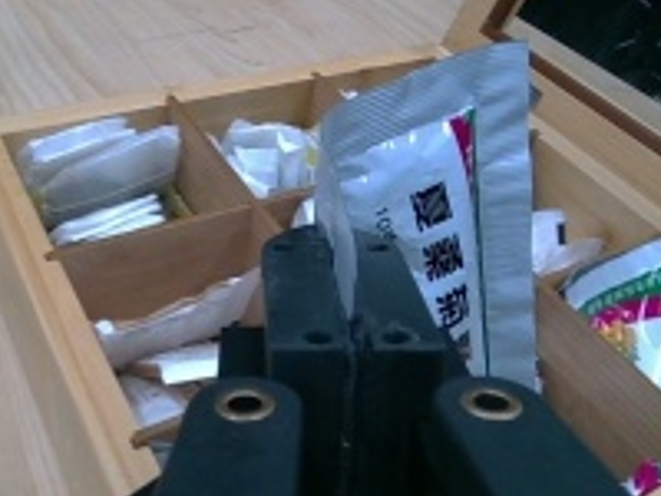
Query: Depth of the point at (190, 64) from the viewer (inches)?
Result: Approximately 17.8 in.
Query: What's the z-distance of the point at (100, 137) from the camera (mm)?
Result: Approximately 258 mm.
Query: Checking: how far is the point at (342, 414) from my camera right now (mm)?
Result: Approximately 79 mm.
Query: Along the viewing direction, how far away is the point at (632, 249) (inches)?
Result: Approximately 10.4 in.
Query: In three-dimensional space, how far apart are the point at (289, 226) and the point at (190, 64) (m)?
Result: Approximately 0.237 m.
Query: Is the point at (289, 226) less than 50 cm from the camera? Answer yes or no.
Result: Yes.
